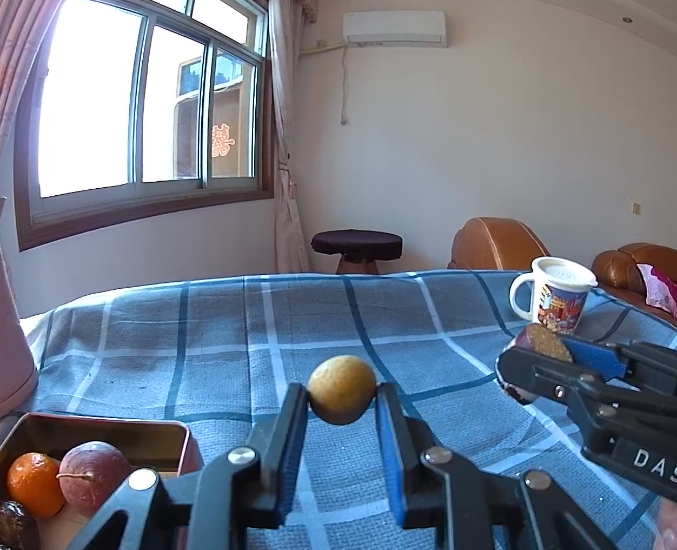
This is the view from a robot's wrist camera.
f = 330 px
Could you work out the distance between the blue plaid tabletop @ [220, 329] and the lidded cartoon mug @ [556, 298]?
Approximately 0.422 metres
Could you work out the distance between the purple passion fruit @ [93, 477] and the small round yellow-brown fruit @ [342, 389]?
Approximately 0.149 metres
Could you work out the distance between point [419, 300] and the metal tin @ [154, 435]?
Approximately 0.351 metres
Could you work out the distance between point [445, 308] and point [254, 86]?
Approximately 2.262 metres
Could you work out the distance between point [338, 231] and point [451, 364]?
Approximately 2.103 metres
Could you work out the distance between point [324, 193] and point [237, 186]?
Approximately 0.757 metres
